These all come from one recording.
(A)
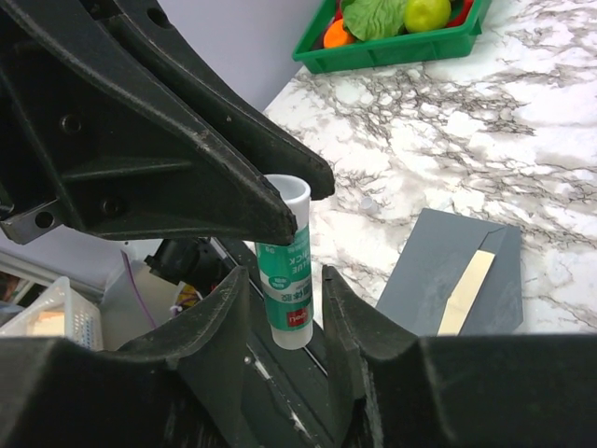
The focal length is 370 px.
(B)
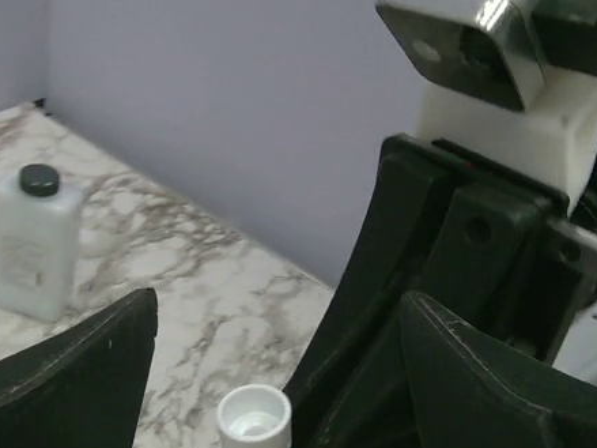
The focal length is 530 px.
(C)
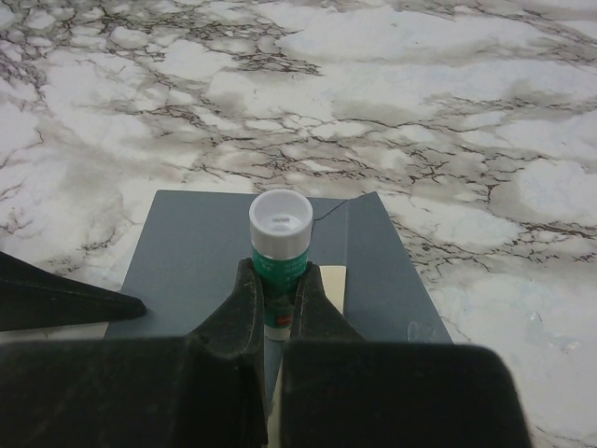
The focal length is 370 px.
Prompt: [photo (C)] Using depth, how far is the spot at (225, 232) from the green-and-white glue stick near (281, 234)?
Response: 9.5 centimeters

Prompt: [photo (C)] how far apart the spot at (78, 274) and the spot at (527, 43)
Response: My estimate is 33.1 centimeters.

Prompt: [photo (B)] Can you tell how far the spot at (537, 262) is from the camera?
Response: Looks like 15.4 centimeters.

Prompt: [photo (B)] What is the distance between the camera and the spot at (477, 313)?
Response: Estimated at 14.7 centimeters.

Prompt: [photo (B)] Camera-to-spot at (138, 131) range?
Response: 87.3 centimeters, roughly.

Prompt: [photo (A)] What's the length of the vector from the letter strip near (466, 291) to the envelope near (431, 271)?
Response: They're about 5.0 centimeters apart.

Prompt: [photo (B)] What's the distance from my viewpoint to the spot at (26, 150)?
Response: About 79.3 centimeters from the camera.

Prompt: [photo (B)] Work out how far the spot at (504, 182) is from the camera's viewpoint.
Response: 15.5 centimeters.

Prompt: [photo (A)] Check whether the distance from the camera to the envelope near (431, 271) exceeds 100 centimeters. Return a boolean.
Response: False

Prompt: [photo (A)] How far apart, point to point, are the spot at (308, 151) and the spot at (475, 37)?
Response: Approximately 63.7 centimeters.

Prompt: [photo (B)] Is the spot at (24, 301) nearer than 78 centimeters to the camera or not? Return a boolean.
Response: True

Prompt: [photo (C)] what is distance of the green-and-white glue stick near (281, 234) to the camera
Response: It's 10.6 centimeters away.

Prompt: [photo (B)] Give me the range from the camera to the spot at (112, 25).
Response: Maybe 80.6 centimeters.

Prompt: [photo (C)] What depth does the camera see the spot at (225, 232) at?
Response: 19.5 centimeters.

